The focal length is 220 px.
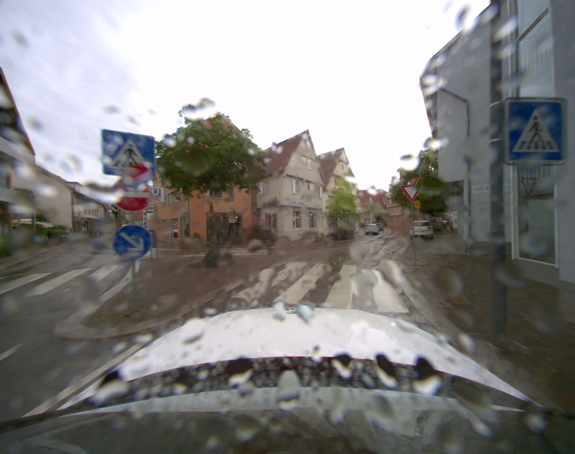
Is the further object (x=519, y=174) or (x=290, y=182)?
(x=290, y=182)

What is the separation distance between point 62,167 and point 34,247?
1951 cm

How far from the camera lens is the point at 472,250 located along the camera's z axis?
9696mm

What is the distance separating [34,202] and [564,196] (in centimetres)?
3140

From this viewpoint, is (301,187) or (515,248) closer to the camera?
(515,248)

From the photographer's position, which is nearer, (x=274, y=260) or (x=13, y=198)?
(x=274, y=260)

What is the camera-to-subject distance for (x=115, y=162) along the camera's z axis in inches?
142

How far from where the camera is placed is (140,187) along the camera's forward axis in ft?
12.5

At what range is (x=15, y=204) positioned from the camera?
17.5 metres

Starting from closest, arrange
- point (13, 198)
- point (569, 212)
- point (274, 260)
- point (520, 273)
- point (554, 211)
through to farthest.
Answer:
point (569, 212), point (554, 211), point (520, 273), point (274, 260), point (13, 198)

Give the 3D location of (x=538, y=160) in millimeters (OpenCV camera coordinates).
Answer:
(3116, -813, 2710)

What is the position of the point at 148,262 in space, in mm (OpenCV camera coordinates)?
(-6465, 1640, 9753)

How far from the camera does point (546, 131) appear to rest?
273cm

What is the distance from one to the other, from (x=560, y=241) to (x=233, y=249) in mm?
14931

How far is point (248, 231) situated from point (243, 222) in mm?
1147

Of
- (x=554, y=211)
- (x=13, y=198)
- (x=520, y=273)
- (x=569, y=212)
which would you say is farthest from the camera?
(x=13, y=198)

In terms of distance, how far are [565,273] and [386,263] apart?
16.8 ft

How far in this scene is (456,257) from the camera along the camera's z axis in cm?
908

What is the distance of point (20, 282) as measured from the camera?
6582 millimetres

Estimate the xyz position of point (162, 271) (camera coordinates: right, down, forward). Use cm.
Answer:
(-229, 80, 382)

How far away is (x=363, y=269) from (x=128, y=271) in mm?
8460

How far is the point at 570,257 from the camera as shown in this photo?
3.56 meters

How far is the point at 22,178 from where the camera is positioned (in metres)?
30.0
